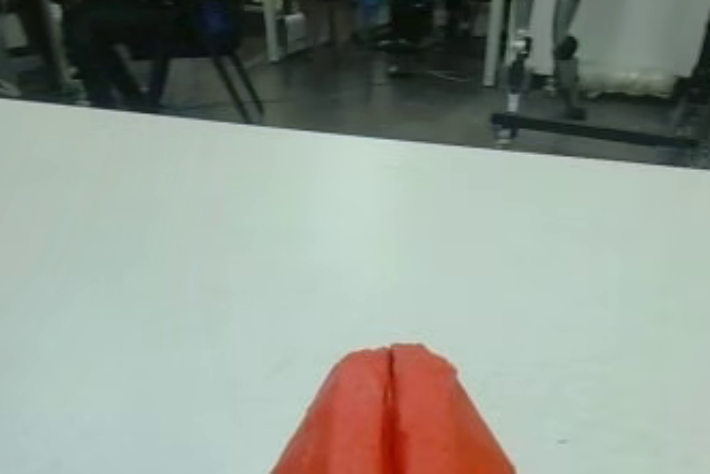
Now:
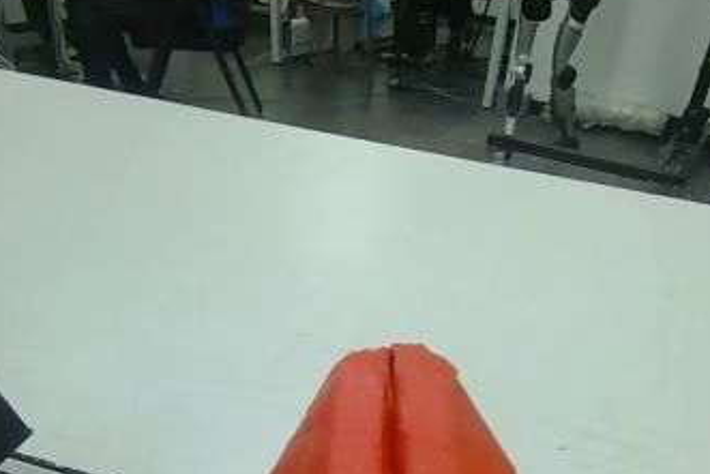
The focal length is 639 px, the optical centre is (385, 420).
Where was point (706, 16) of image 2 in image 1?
out of view
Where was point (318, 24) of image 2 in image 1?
[313, 18]
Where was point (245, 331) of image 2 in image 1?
[240, 345]
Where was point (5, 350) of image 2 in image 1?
[4, 384]
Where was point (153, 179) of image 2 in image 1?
[145, 196]
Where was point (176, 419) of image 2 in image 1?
[173, 441]
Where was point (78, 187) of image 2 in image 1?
[72, 211]
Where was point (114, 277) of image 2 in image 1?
[109, 300]
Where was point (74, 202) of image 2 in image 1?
[68, 227]
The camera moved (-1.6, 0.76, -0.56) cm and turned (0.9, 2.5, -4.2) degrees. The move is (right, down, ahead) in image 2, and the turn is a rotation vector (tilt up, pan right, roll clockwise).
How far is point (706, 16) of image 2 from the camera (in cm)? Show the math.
Match in image 1: out of view, so can't triangulate
Estimated depth ≈ 277.8 cm
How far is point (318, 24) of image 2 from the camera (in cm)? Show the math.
Match in image 1: (313, 18)
Lens distortion: small
Without the rotation = (313, 18) rotated by (-0.9, -2.5, 4.2) degrees = (315, 25)
Parallax in x = 315 - 318 = -3 px, too small to triangulate
Estimated depth ≈ 399.7 cm
